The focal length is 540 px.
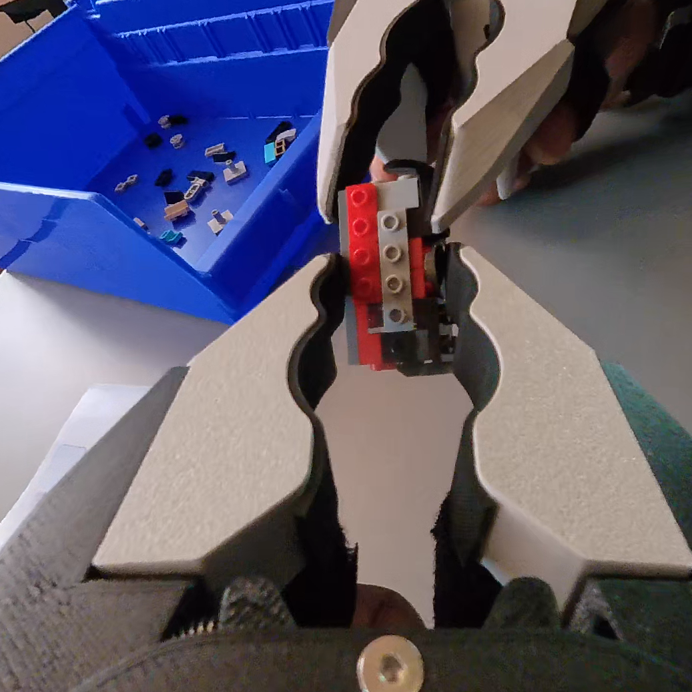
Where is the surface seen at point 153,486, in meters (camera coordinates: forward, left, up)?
(0.077, 0.025, -0.018)

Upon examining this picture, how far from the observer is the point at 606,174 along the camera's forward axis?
0.257 m

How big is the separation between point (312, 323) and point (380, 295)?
3.7 centimetres

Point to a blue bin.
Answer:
(61, 223)

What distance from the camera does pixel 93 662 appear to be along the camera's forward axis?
0.060m

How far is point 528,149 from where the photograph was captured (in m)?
0.191

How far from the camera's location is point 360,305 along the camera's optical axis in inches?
5.53

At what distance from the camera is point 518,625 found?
58mm

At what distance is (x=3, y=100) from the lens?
1.360 ft

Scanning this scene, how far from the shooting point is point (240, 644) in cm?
5.6

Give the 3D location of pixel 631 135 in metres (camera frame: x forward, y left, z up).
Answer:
(0.266, -0.154, 0.113)

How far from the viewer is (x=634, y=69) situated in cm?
23.2
